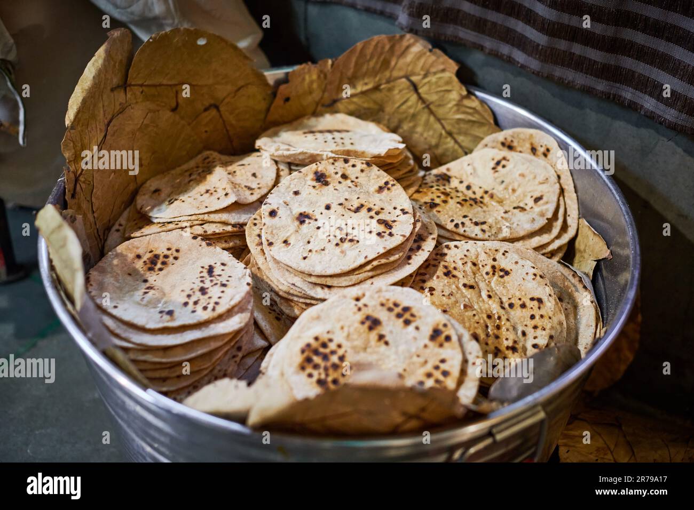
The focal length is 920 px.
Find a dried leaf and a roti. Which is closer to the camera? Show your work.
Dried leaf: pixel (391, 96), depth ≈ 110.6 cm
Roti: pixel (167, 281), depth ≈ 88.2 cm
Depths: 88.2 < 110.6
Closer to the camera: roti
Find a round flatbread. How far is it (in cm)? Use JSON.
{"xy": [364, 366], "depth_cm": 76.8}
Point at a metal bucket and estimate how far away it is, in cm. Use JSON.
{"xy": [467, 440], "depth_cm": 72.8}
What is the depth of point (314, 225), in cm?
91.3
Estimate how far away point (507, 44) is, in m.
1.05
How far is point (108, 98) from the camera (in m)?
0.93
